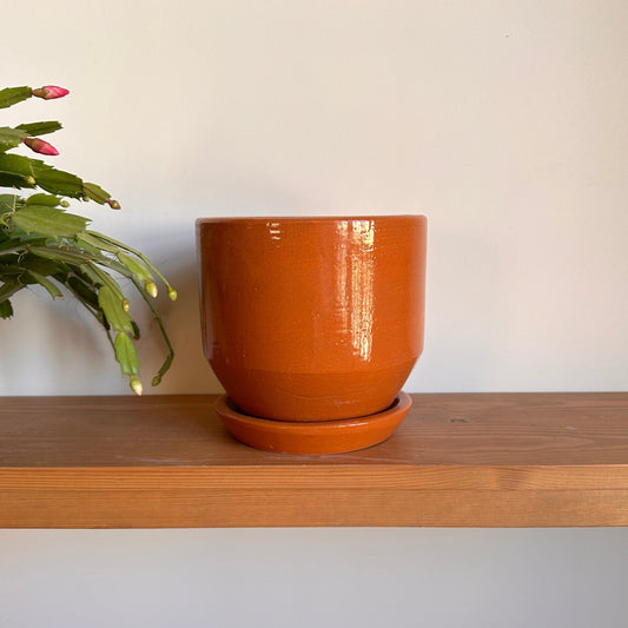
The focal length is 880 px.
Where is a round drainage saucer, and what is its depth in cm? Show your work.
Position in the image: (315, 431)
Endpoints: (230, 431), (400, 424)
Size in the image = √((400 - 230)² + (431 - 424)²) = 170 px
True size ≈ 12.5 cm
Distance from the camera = focal length · true size / size in the image = 880 · 12.5 / 170 = 64.7 cm
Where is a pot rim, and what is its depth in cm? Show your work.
Position in the image: (309, 218)
Endpoints: (196, 220), (427, 218)
Size in the image = √((427 - 196)² + (220 - 218)²) = 231 px
True size ≈ 17.0 cm
Distance from the camera = focal length · true size / size in the image = 880 · 17.0 / 231 = 64.8 cm
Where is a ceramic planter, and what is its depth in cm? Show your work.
Position in the image: (312, 312)
Endpoints: (202, 319), (423, 308)
Size in the image = √((423 - 202)² + (319 - 308)²) = 221 px
True size ≈ 15.8 cm
Distance from the camera = focal length · true size / size in the image = 880 · 15.8 / 221 = 62.9 cm
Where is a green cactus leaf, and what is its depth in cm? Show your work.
Position in the image: (48, 222)
Endpoints: (13, 217), (85, 225)
Size in the image = √((85 - 13)² + (225 - 217)²) = 72 px
True size ≈ 4.8 cm
Distance from the camera = focal length · true size / size in the image = 880 · 4.8 / 72 = 58.7 cm
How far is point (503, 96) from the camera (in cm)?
76.6
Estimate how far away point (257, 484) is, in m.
0.626
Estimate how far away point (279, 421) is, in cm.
65.4
